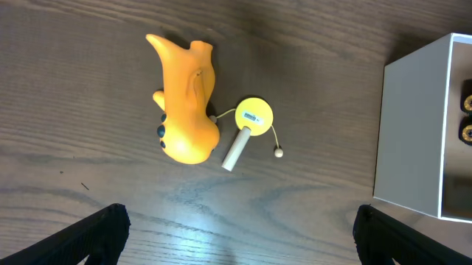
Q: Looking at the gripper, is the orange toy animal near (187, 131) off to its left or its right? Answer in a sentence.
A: With respect to the fingers, the orange toy animal near (187, 131) is located on the left.
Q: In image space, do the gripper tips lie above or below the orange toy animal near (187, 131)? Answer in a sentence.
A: In the image, the gripper tips are below the orange toy animal near (187, 131).
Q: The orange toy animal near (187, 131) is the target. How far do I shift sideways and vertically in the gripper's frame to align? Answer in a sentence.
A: The gripper should go 52 mm to the left and 37 mm down.
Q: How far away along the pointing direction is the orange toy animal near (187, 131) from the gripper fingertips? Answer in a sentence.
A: To be level with the orange toy animal near (187, 131), the gripper must still advance 156 mm.
